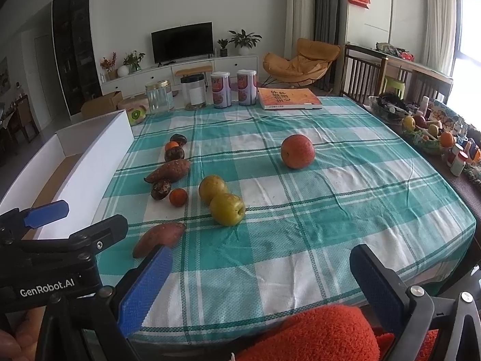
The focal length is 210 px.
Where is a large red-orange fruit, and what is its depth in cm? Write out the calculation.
Position in the image: (297, 151)
Opposite edges: (291, 135), (303, 168)
Span in pixels = √((303 - 291)² + (168 - 135)²) = 35 px
Real span ≈ 6.8 cm
Distance from the camera = focal length · real span / span in pixels = 210 · 6.8 / 35 = 40.8 cm
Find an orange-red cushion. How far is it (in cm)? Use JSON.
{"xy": [311, 346], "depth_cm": 15.3}
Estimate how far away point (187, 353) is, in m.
0.201
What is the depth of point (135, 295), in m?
0.069
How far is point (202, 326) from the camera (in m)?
0.203
